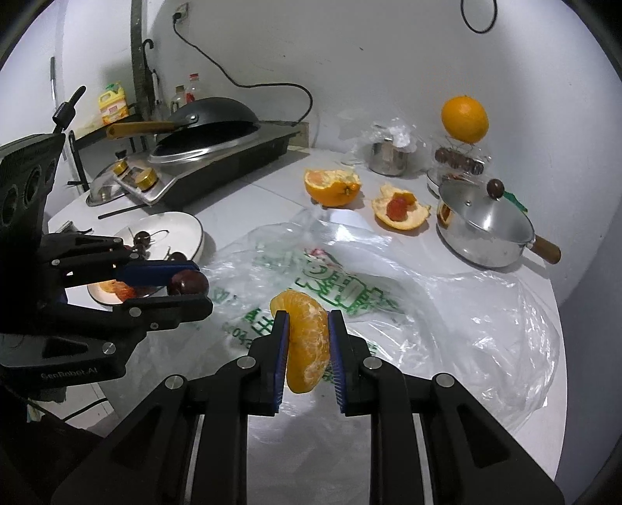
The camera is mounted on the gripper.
Along the camera's viewing axis, pixel (364, 150) is 0.50 m out.
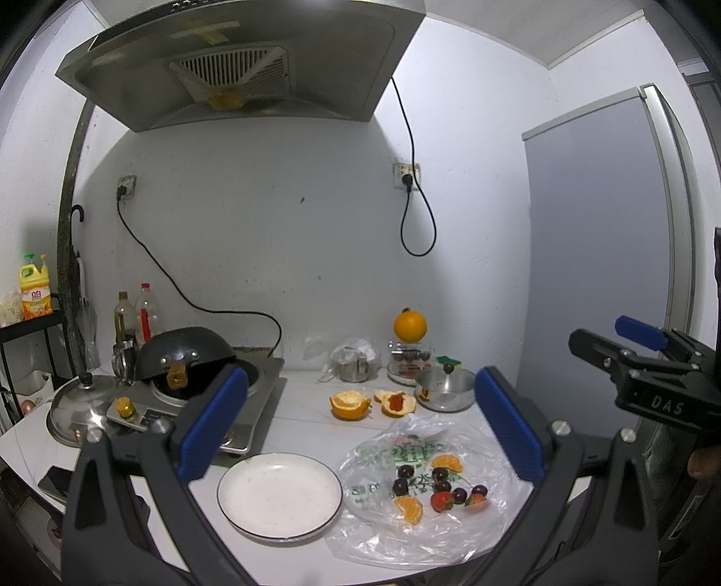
Along the camera's viewing axis, pixel (485, 493) is 0.30 m out.
